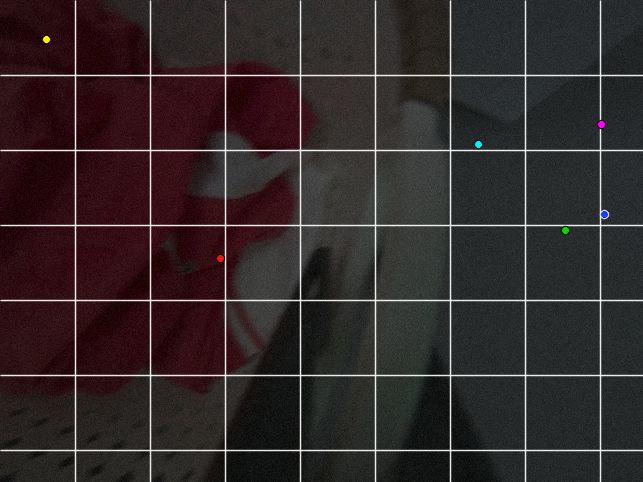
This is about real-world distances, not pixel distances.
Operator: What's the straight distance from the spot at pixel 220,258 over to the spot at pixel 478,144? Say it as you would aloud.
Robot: Thirty-nine centimetres
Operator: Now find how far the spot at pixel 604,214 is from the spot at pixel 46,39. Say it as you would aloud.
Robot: Sixty centimetres
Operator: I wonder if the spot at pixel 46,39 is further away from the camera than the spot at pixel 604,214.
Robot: No
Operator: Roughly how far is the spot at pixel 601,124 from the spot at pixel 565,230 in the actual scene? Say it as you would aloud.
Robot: Seventeen centimetres
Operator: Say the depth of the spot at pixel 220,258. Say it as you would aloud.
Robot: Twenty-two centimetres
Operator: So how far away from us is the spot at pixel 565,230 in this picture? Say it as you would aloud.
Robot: Forty-two centimetres
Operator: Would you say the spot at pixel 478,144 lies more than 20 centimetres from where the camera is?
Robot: Yes
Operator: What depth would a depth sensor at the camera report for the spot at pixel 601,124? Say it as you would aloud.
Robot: Forty-three centimetres
